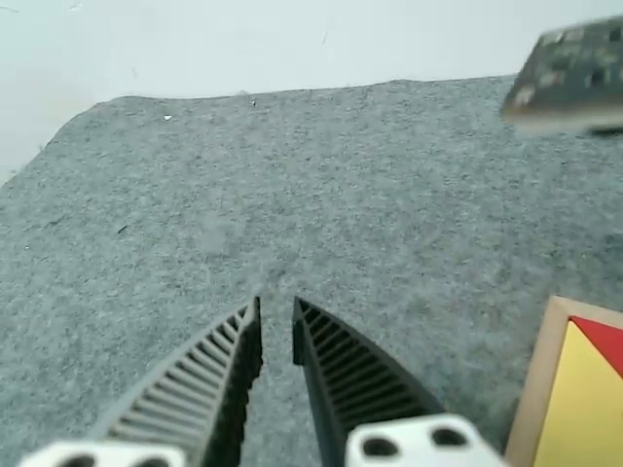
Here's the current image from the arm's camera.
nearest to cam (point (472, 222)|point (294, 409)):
Point (294, 409)
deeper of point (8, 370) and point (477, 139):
Point (477, 139)
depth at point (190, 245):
11.1 in
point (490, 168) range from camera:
10.6 in
